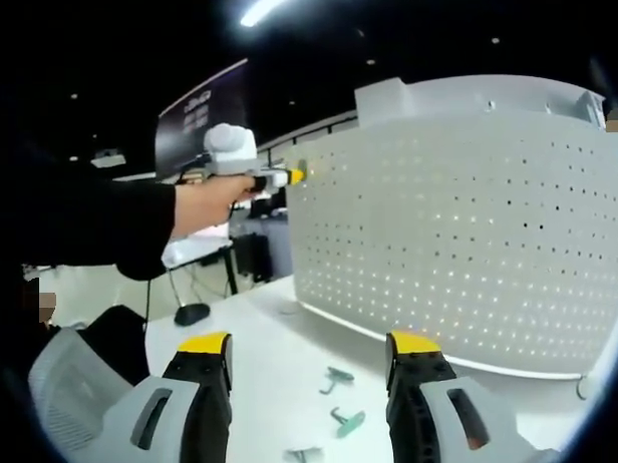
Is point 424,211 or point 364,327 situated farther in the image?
point 364,327

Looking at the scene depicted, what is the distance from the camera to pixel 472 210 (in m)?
0.209

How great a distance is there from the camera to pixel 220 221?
0.979 ft

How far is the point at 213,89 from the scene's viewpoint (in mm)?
585

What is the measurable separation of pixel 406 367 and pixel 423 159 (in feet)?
0.855

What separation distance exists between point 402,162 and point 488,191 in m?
0.128

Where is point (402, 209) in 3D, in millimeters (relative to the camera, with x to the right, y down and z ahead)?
(135, -31, 284)

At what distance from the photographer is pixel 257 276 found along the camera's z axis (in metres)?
2.579

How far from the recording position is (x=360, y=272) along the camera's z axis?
357 mm

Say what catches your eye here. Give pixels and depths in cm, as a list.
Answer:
- white table (275, 339): 37.0 cm

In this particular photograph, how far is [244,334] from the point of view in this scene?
1.265 feet

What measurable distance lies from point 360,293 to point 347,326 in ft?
0.292

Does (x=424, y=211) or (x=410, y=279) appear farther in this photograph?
(x=410, y=279)

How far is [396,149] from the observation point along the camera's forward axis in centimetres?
27.0

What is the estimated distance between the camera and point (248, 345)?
1.149ft

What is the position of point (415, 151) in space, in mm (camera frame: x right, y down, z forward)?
(146, -110, 251)

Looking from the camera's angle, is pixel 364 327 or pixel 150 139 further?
pixel 150 139

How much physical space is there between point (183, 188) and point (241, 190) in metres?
0.087
